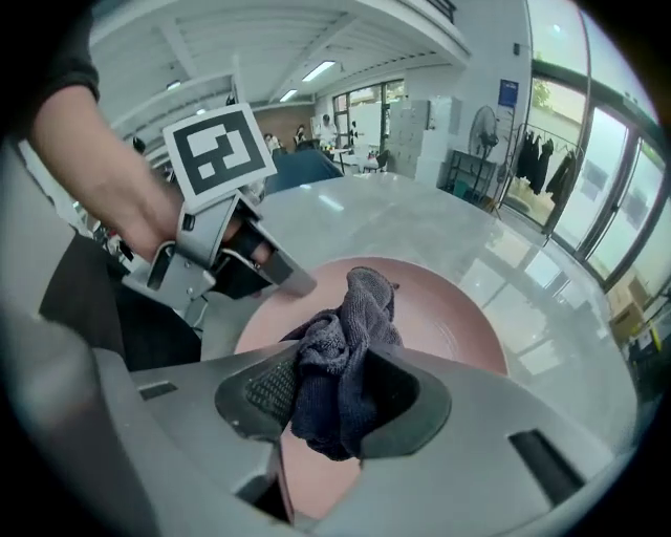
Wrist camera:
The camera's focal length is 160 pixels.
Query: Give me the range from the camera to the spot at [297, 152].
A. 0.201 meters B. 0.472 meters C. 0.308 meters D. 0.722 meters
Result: D
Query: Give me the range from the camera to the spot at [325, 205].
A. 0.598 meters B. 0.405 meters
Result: B
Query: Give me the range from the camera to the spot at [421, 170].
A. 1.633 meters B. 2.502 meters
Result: B
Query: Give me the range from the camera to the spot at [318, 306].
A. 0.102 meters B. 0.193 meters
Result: B
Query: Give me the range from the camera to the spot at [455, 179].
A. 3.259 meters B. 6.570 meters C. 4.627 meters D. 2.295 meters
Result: D
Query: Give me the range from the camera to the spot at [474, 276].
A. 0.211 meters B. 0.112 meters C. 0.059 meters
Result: A
